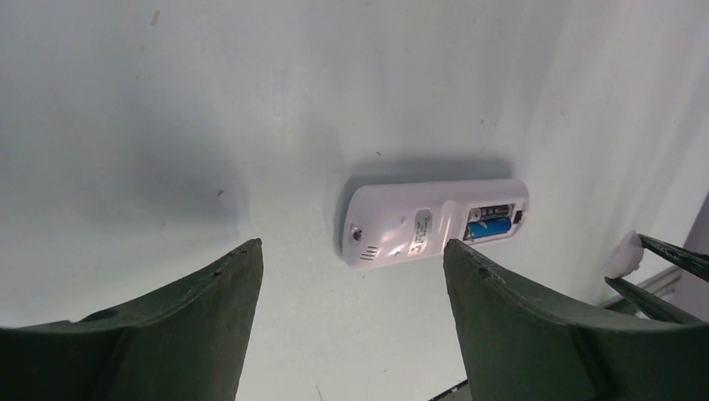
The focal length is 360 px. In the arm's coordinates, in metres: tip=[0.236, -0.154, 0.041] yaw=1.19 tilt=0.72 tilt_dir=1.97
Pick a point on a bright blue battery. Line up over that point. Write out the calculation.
Bright blue battery: pixel (483, 229)
Spot straight below the gripper: (316, 217)
Offset right in the picture: about 0.103 m
Offset up in the picture: about -0.027 m
Picture right, in the arm's axes = (cos(yaw), sin(yaw)) = (cos(1.19), sin(1.19)) = (0.372, 0.928)
Picture up, in the arm's axes = (-sin(yaw), cos(yaw)) = (-0.928, 0.372)
Move = offset right * picture right + offset up * picture up = 0.103 * (0.372, 0.928) + (-0.027) * (-0.928, 0.372) = (0.063, 0.086) m
New position = tip + move = (0.236, -0.154) + (0.063, 0.086) = (0.299, -0.068) m
Distance to move = sqrt(0.063^2 + 0.086^2) = 0.107 m
Lined up before the move (within 0.02 m)? 0.107 >= 0.02, so no
